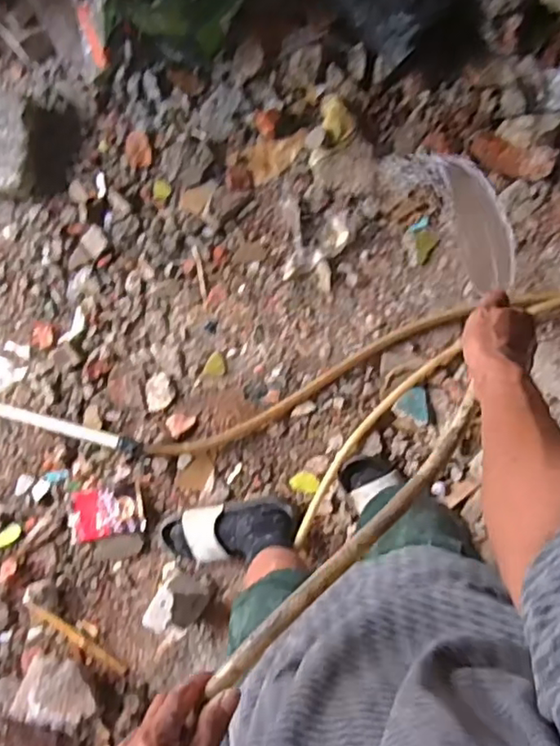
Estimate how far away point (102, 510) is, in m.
1.262
